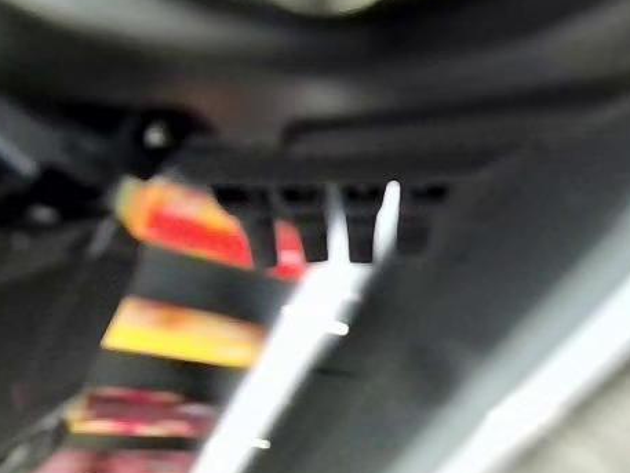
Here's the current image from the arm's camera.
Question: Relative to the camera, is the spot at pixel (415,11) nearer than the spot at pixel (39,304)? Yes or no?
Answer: Yes.

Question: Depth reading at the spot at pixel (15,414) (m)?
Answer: About 0.088 m.

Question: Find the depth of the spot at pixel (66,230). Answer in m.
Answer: About 0.074 m.

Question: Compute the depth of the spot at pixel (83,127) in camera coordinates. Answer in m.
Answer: About 0.062 m.

